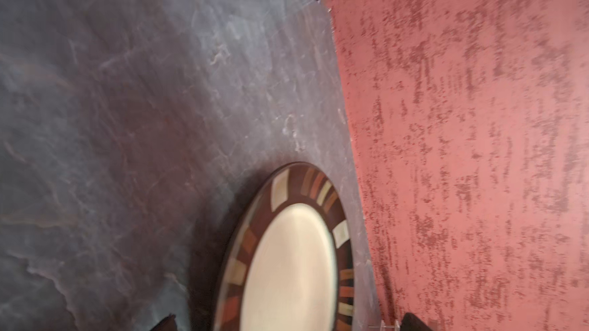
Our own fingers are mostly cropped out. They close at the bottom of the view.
What is the current distance between the fingertips and the round brown-rimmed beige plate at 299,299? 111 millimetres
